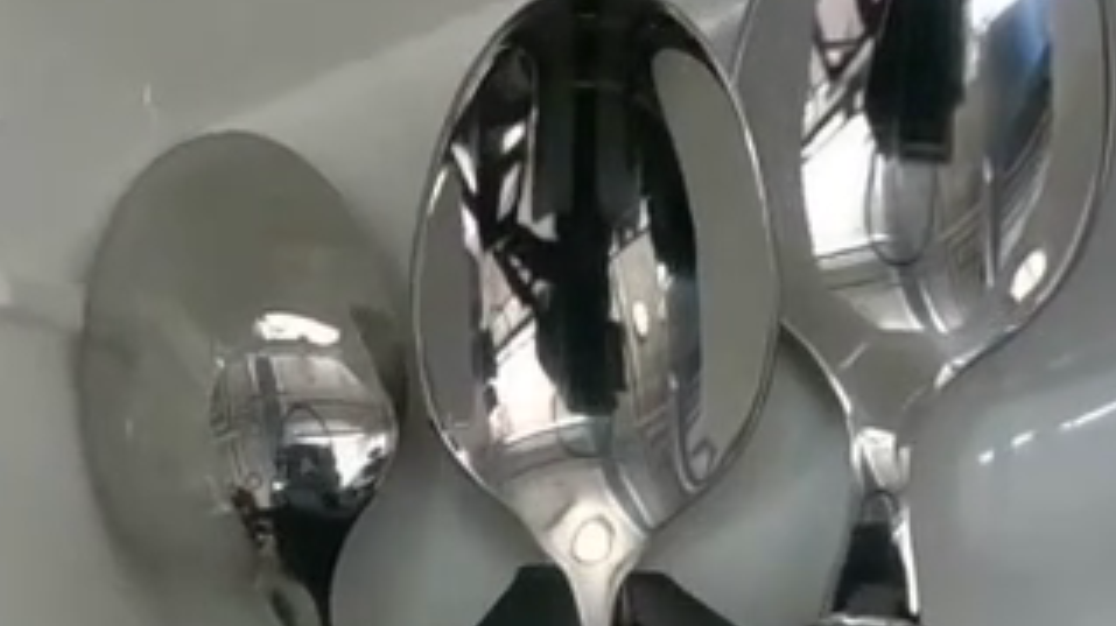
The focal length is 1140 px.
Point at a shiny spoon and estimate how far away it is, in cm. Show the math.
Position in the image: (596, 271)
Edges: (414, 323), (774, 323)
Apparent size = 774 − 414 = 360 px
Real size ≈ 3.5 cm
Depth = focal length × real size ÷ apparent size = 1140 × 3.5 ÷ 360 = 11.1 cm
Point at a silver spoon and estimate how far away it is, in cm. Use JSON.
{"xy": [921, 64], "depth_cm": 11.1}
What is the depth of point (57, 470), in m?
0.139
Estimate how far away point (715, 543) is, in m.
0.122
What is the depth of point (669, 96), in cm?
10.8
